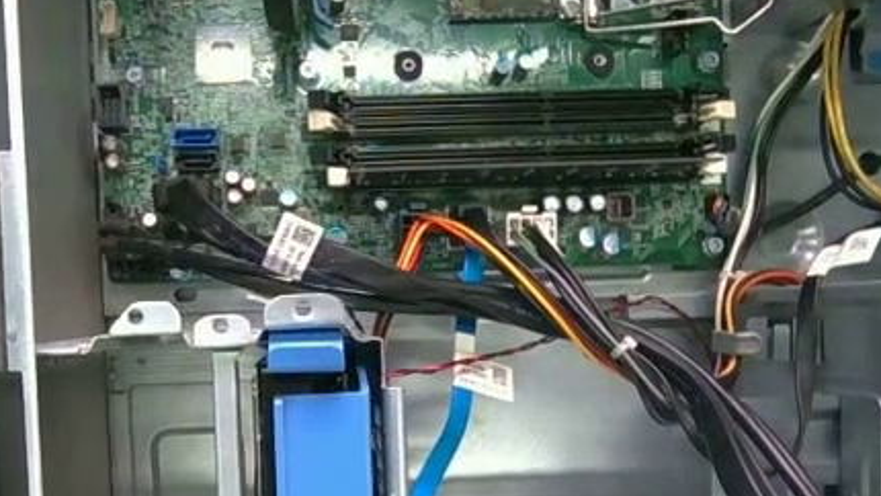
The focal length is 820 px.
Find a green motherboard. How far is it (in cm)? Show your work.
Location: (367, 70)
Opposite edges: (97, 56), (722, 56)
Apparent size = 722 - 97 = 625 px
Actual size ≈ 24.3 cm
Distance from the camera = focal length * actual size / apparent size = 820 * 24.3 / 625 = 31.9 cm
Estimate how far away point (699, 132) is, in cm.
30.8
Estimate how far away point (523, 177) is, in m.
0.303
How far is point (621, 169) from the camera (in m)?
0.299
